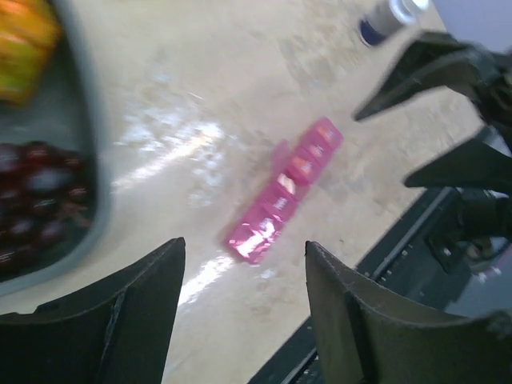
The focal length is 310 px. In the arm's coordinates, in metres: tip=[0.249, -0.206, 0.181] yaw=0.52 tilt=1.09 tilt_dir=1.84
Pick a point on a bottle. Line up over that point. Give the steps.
Bottle: pixel (392, 15)
Where the gripper would land: (172, 250)
Error right in the picture ≈ 0.261 m
Error up in the picture ≈ 0.314 m
Picture right, in the arm's axes = (cos(yaw), sin(yaw)) = (cos(0.52), sin(0.52)) = (0.868, 0.497)
Picture up, in the arm's axes = (-sin(yaw), cos(yaw)) = (-0.497, 0.868)
Move = error right × picture right + error up × picture up = 0.261 × (0.868, 0.497) + 0.314 × (-0.497, 0.868) = (0.070, 0.402) m
Target = tip + move = (0.249, -0.206) + (0.070, 0.402) = (0.319, 0.196) m
Distance to move = √(0.070² + 0.402²) = 0.408 m
Lined up before moving (within 0.02 m)? 0.408 ≥ 0.02, so no
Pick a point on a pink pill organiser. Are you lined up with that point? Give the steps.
Pink pill organiser: pixel (298, 170)
Where the gripper would land: (172, 250)
Error right in the picture ≈ 0.133 m
Error up in the picture ≈ 0.092 m
Picture right, in the arm's axes = (cos(yaw), sin(yaw)) = (cos(0.52), sin(0.52)) = (0.868, 0.497)
Picture up, in the arm's axes = (-sin(yaw), cos(yaw)) = (-0.497, 0.868)
Move = error right × picture right + error up × picture up = 0.133 × (0.868, 0.497) + 0.092 × (-0.497, 0.868) = (0.070, 0.146) m
Target = tip + move = (0.249, -0.206) + (0.070, 0.146) = (0.319, -0.060) m
Distance to move = √(0.070² + 0.146²) = 0.162 m
Lined up (within 0.02 m)? 0.162 ≥ 0.02, so no
